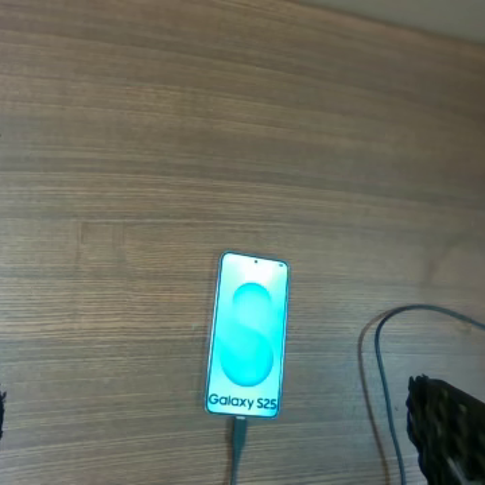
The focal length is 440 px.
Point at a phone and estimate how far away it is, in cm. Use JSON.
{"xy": [249, 314], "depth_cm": 40.7}
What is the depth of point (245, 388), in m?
0.391
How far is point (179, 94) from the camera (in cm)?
44.5
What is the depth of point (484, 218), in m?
0.528
